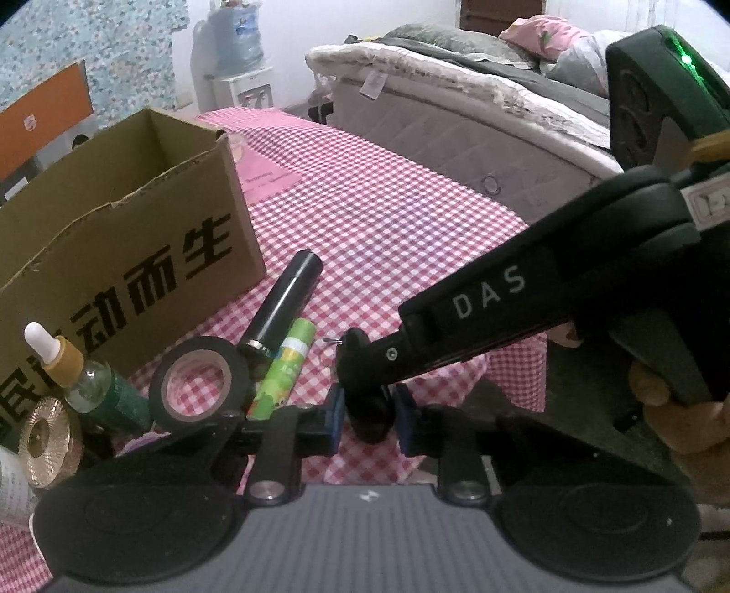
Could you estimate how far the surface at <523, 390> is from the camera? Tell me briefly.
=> I'd estimate 38.4 cm.
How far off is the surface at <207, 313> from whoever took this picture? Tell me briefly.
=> 20.0 cm.
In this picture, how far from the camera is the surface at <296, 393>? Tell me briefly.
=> About 18.0 cm from the camera.
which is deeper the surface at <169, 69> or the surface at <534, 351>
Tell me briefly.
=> Farther: the surface at <169, 69>
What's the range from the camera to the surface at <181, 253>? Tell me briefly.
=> 16.0 cm, roughly.
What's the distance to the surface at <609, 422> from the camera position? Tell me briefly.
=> The depth is 62.8 cm.
